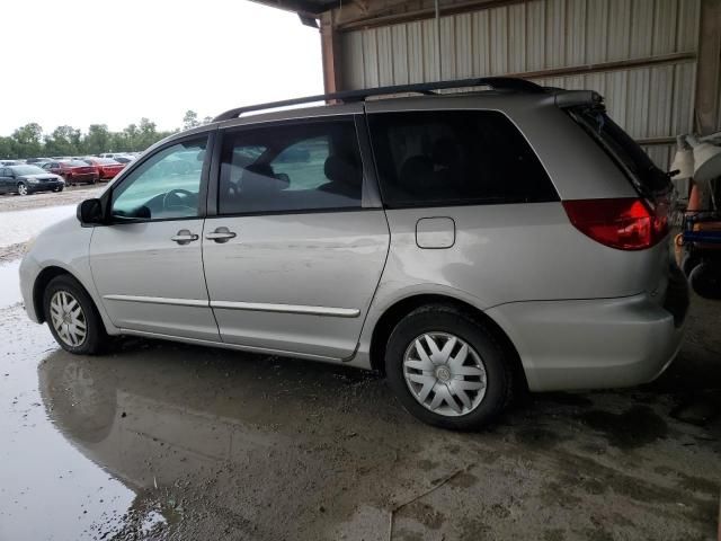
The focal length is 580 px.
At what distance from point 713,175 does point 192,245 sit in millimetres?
4824

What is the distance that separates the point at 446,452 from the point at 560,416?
71cm

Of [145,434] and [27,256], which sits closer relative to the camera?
[145,434]

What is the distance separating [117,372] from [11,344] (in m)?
1.52

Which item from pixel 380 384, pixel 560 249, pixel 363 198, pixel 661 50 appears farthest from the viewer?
pixel 661 50

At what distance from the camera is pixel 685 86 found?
934 cm

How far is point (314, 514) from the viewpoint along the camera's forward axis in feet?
8.07

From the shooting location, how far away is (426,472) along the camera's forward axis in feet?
8.82

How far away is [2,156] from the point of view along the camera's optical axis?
156 feet

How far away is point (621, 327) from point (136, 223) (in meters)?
3.00

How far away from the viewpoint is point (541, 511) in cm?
236

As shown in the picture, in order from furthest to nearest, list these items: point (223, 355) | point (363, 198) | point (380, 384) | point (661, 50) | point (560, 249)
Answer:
point (661, 50)
point (223, 355)
point (380, 384)
point (363, 198)
point (560, 249)

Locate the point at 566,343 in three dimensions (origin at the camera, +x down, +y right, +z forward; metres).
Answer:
(0.33, 0.93, 2.62)

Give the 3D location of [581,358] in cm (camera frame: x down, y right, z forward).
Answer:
(40, 100, 263)

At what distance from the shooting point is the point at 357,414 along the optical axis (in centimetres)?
331

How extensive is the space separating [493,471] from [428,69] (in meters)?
9.64

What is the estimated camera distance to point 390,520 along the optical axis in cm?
239

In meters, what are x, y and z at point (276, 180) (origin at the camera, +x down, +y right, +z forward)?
(-0.51, -0.48, 3.33)

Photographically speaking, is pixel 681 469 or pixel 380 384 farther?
pixel 380 384

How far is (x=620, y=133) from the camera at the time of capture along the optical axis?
122 inches

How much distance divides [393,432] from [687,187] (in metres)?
8.49

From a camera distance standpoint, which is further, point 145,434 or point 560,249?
point 145,434

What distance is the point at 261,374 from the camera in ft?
12.9
